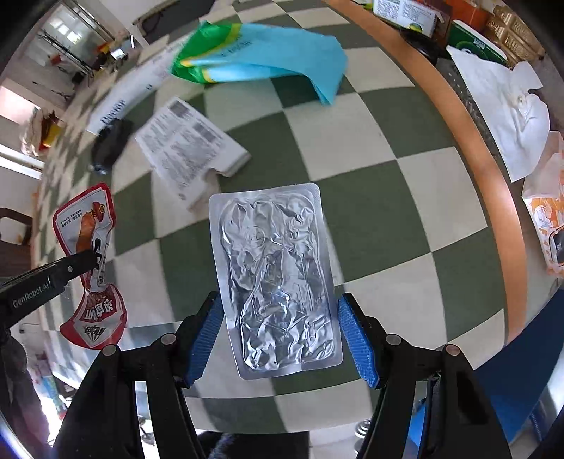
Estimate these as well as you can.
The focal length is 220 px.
Judging by the image, how wide do you think the crumpled silver foil pouch is? No need to be exact. 62 millimetres
So which is further, the crumpled silver foil pouch or the checkered cloth? the checkered cloth
